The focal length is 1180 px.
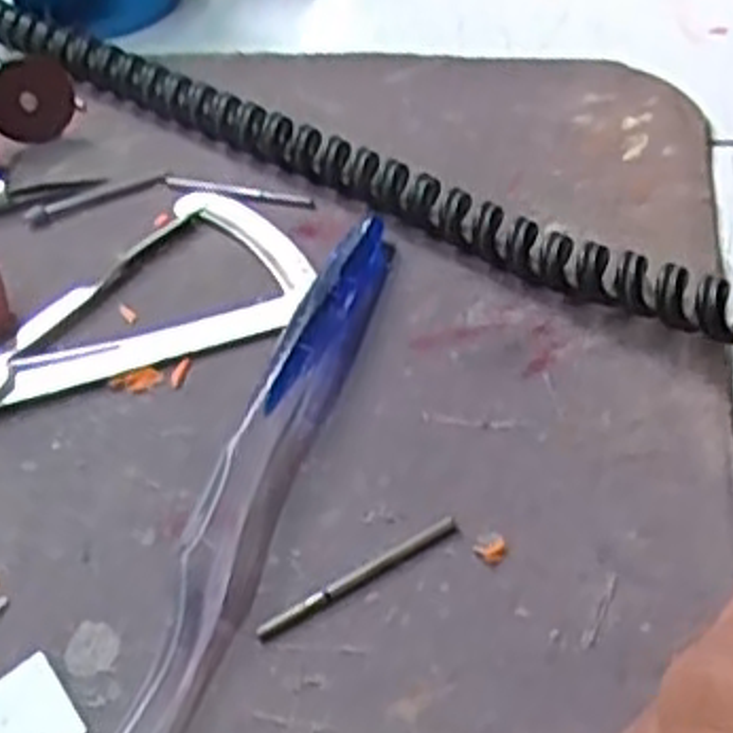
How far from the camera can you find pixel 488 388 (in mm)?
265

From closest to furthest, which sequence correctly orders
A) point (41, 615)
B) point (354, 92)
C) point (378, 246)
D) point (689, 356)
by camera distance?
1. point (41, 615)
2. point (689, 356)
3. point (378, 246)
4. point (354, 92)

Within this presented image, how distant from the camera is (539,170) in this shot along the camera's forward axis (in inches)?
12.57

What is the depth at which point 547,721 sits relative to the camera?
21.2 centimetres

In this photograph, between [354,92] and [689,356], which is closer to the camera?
[689,356]

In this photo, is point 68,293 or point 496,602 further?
point 68,293

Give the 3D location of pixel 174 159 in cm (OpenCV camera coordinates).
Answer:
(-5.6, -6.0, 34.1)

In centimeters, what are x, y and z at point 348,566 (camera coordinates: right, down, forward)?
(-0.3, 3.9, 23.7)

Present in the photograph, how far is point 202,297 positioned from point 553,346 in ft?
0.295

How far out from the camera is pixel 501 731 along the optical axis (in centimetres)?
21.1

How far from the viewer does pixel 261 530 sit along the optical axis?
0.247 m

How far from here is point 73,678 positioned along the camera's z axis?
0.227 meters

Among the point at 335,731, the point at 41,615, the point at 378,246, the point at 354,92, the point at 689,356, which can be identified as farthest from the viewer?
the point at 354,92

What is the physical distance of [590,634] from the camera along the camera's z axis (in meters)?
0.221

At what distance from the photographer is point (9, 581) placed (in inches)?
9.58

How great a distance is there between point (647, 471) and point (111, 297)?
5.54 inches

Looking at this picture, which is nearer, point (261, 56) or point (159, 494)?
point (159, 494)

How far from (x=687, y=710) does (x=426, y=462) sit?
138mm

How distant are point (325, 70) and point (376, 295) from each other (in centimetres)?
10.4

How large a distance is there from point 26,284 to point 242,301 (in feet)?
0.190

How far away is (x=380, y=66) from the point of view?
0.363 metres

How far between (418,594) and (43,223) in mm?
159

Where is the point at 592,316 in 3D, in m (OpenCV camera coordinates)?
(0.054, -0.012, 0.278)
